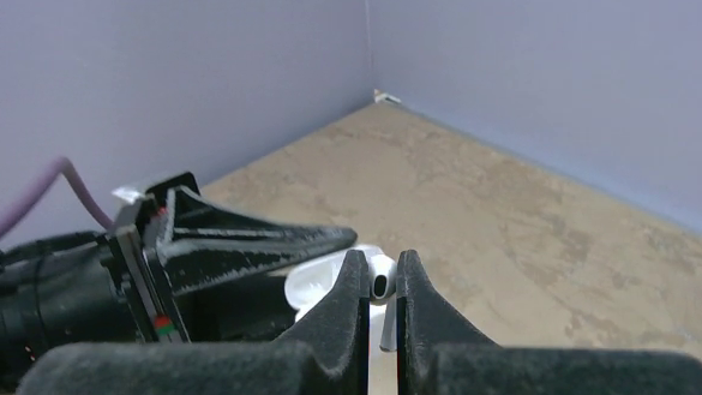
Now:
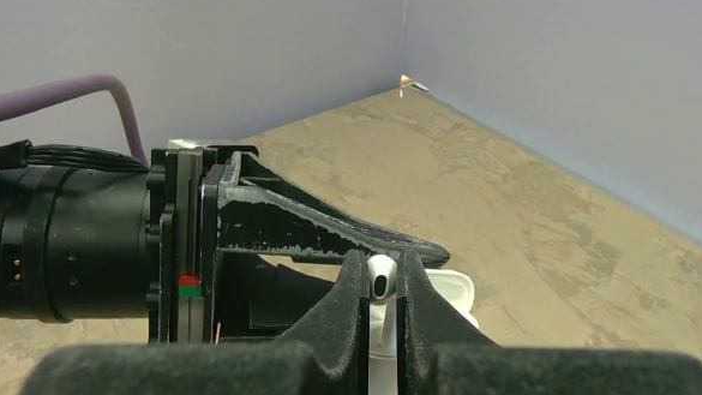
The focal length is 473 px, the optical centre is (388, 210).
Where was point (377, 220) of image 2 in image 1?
[363, 236]
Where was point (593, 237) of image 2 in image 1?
[566, 226]
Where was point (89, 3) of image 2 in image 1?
[70, 68]
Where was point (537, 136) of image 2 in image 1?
[506, 135]
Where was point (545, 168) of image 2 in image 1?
[517, 165]
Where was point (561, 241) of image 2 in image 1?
[536, 234]
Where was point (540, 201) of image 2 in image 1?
[514, 197]
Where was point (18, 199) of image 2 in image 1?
moved
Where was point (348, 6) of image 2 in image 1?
[314, 34]
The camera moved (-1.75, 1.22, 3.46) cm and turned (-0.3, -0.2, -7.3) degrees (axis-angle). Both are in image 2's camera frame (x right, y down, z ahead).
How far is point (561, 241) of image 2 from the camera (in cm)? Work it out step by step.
Same point in image 1: (536, 234)
Lens distortion: small
Corrected for the turn = (536, 234) rotated by (0.3, 0.2, 7.3) degrees = (534, 250)
Parallax in x = 534 - 561 = -27 px
Pixels from centre = 534 - 388 = 146 px
Depth = (focal length * move right - pixels from centre * move ahead) / parallax = (473 * (-1.75) - 146 * 3.46) / (-27) = (-827.75 - 505.16) / (-27) = -1332.91 / (-27) = 49.4 cm
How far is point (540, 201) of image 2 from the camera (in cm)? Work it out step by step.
Same point in image 1: (514, 197)
Lens distortion: small
Corrected for the turn = (514, 197) rotated by (0.3, 0.2, 7.3) degrees = (517, 211)
Parallax in x = 517 - 540 = -23 px
Pixels from centre = 517 - 388 = 129 px
Depth = (focal length * move right - pixels from centre * move ahead) / parallax = (473 * (-1.75) - 129 * 3.46) / (-23) = (-827.75 - 446.34) / (-23) = -1274.09 / (-23) = 55.4 cm
